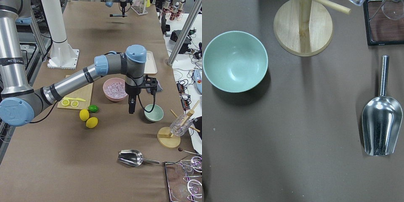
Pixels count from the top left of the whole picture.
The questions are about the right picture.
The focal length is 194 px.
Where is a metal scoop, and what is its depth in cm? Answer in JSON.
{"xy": [381, 124], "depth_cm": 45.9}
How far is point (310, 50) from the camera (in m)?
0.48
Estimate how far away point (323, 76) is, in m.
0.48
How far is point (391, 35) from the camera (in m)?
0.51
